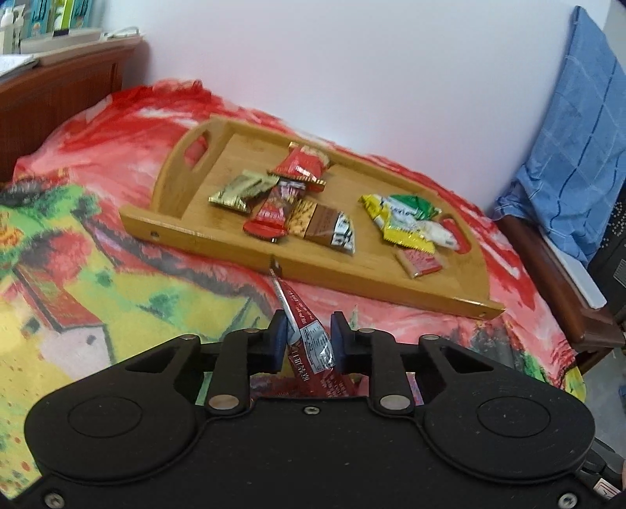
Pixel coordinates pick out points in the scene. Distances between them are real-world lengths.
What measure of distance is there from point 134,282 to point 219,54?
1.757ft

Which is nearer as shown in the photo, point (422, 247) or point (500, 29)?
point (422, 247)

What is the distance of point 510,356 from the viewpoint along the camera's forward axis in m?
0.253

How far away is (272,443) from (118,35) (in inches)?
26.82

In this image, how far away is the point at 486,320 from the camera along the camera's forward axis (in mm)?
282

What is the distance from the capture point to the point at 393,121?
58.1 cm

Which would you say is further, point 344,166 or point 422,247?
point 344,166

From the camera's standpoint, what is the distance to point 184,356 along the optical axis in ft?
0.262

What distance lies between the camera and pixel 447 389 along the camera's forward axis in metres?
0.061

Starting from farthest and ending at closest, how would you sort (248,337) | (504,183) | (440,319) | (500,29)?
1. (504,183)
2. (500,29)
3. (440,319)
4. (248,337)

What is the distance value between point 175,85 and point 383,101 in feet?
1.451

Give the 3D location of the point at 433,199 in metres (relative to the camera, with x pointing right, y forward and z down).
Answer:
(0.191, 0.426, -0.074)

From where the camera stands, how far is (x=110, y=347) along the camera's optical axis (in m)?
0.143

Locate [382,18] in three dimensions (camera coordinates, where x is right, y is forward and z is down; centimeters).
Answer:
(14.0, 43.7, -45.2)

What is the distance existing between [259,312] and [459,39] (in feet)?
2.110

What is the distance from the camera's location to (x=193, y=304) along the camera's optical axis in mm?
186

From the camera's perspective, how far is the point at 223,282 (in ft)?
0.676
